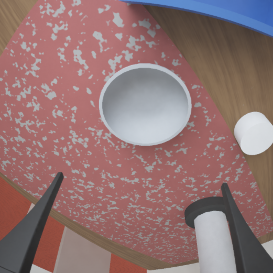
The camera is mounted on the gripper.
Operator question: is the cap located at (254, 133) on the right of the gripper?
yes
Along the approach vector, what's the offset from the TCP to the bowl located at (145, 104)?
Roughly 11.1 centimetres.
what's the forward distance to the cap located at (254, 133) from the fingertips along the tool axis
9.6 centimetres forward.
